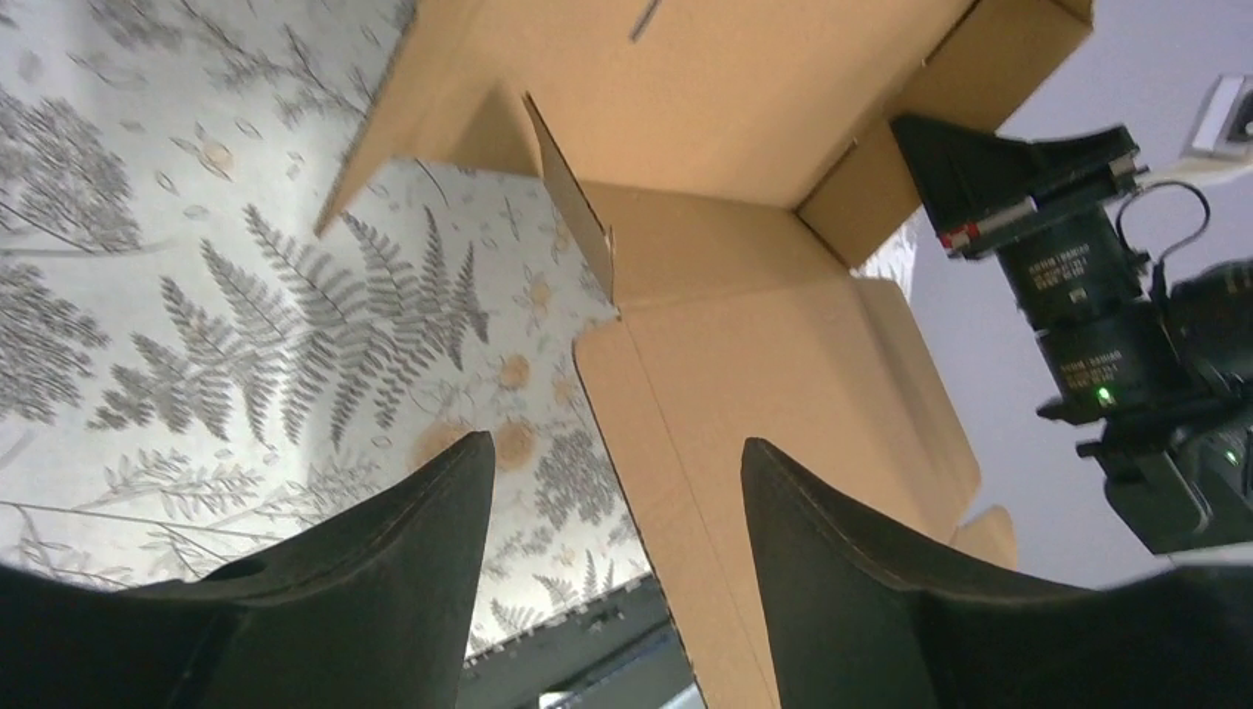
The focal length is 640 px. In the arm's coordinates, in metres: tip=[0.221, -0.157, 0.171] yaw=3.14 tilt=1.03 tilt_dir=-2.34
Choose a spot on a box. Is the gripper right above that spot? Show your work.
Box: at (693, 111)
Spot straight below the gripper: (314, 351)
Error right in the image ≈ 0.133 m
Error up in the image ≈ 0.098 m
Image right, in the arm's axes = (cos(yaw), sin(yaw)) = (cos(3.14), sin(3.14)) = (-1.000, 0.002)
Image up, in the arm's axes = (-sin(yaw), cos(yaw)) = (-0.002, -1.000)
Move = error right · image right + error up · image up = 0.133 · (-1.000, 0.002) + 0.098 · (-0.002, -1.000) = (-0.133, -0.098) m
New position = tip + move = (0.221, -0.157) + (-0.133, -0.098) = (0.088, -0.255) m
Length of the move = √((-0.133)² + (-0.098)²) = 0.165 m
Lined up (within 0.02 m)? 0.165 ≥ 0.02, so no
